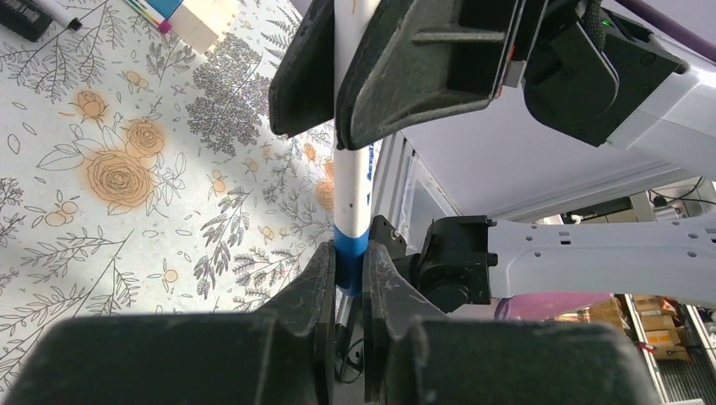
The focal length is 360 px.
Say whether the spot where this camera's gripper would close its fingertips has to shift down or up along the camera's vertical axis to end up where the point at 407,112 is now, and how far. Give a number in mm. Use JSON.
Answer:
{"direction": "up", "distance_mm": 46}

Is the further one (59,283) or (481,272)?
(481,272)

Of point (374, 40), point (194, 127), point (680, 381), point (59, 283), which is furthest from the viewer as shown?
point (680, 381)

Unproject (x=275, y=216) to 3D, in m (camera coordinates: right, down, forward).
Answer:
(-0.083, 0.010, 0.358)

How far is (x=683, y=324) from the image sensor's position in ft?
7.503

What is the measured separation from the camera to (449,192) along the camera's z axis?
732mm

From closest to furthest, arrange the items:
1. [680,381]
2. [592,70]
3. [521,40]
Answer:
1. [521,40]
2. [592,70]
3. [680,381]

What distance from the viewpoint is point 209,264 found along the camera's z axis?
0.287 metres

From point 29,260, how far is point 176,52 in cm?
21.0

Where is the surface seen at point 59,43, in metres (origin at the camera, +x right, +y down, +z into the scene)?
(-0.209, -0.114, 0.251)

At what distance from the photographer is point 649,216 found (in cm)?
73.3

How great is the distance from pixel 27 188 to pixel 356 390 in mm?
305

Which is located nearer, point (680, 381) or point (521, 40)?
point (521, 40)

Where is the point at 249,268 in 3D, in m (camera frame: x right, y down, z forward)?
(-0.096, 0.054, 0.315)

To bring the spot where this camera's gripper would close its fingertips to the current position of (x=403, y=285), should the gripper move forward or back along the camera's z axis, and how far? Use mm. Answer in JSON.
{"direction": "back", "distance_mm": 54}

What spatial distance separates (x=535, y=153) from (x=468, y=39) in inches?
23.37

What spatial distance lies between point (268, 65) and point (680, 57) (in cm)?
37.0

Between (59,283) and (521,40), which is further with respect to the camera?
(59,283)

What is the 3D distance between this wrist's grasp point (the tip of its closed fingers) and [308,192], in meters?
0.266

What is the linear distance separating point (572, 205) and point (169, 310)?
2.188ft

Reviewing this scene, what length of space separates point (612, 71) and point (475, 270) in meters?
0.196

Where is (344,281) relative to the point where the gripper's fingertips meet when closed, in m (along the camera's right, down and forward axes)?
(-0.002, 0.002, -0.050)

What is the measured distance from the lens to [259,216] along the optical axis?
1.122 ft

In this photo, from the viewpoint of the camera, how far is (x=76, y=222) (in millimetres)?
225

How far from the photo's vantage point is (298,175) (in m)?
0.402

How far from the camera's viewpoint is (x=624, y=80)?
0.196m

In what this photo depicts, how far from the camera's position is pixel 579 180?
2.154 feet
